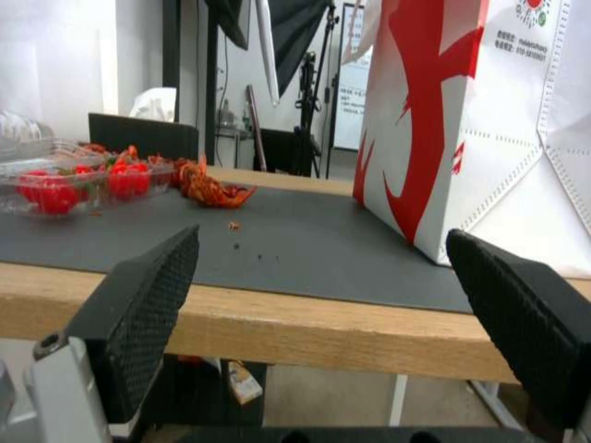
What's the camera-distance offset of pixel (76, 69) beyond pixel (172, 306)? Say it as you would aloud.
Twenty-six inches.
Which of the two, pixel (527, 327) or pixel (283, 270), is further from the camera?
Pixel (283, 270).
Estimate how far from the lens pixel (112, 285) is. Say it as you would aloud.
Three inches.
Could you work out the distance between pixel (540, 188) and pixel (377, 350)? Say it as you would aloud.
Nine inches.
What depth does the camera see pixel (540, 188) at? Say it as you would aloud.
Eleven inches.
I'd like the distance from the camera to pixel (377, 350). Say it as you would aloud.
Seven inches.
